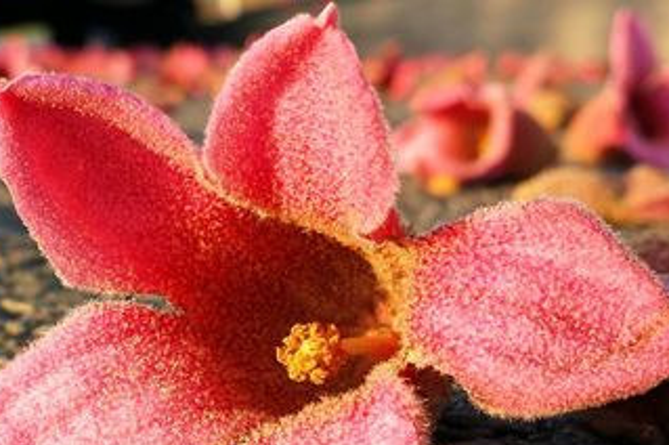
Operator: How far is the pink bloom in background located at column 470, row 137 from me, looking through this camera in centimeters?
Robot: Close to 30.0 centimeters.
